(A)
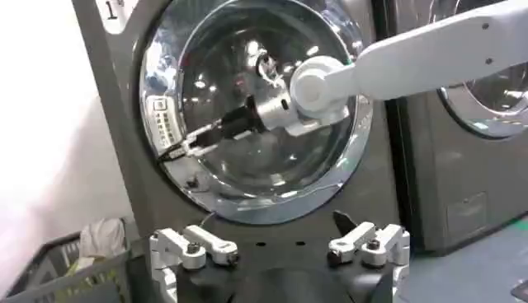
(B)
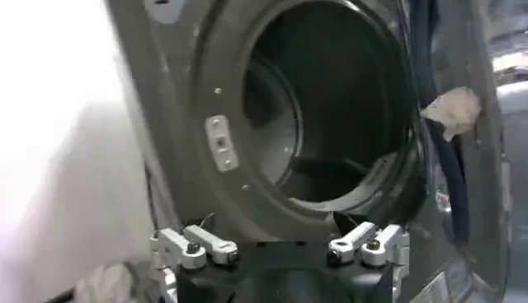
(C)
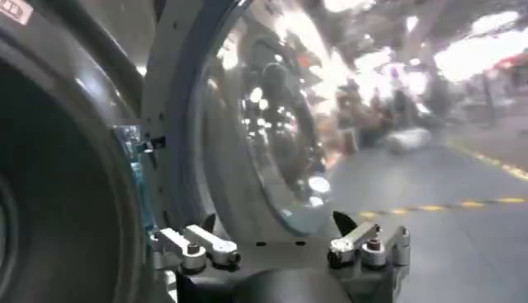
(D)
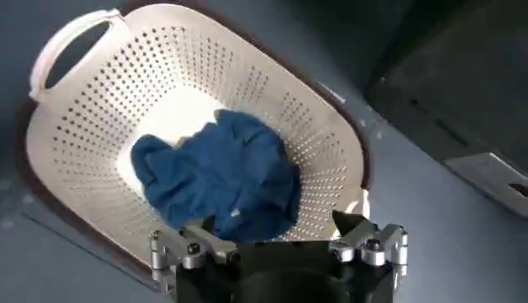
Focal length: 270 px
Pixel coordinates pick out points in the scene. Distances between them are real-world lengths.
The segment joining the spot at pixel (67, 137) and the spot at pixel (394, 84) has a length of 51.5 cm.
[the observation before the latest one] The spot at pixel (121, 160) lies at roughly 31.7 cm from the camera.
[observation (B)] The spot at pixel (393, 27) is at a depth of 54.4 cm.
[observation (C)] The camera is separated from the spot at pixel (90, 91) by 29.8 cm.
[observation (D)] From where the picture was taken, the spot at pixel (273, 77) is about 38.1 cm away.
